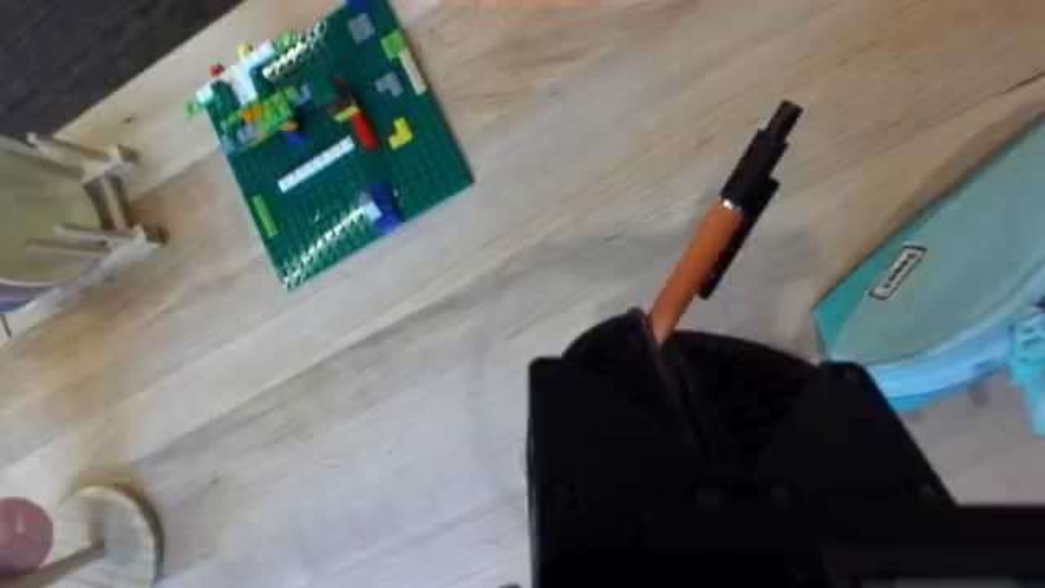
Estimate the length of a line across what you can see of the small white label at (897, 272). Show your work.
Actual size ≈ 3.3 cm
Endpoints: (878, 298), (917, 245)
Apparent size = √((917 - 878)² + (298 - 245)²) = 66 px
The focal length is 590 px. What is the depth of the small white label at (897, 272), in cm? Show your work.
Distance from the camera = focal length · actual size / apparent size = 590 · 3.3 / 66 = 29.5 cm
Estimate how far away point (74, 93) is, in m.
1.374
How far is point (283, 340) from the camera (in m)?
0.436
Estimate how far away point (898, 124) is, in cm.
34.8
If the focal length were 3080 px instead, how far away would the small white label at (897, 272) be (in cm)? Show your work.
Distance from the camera = focal length · actual size / apparent size = 3080 · 3.3 / 66 = 154.0 cm
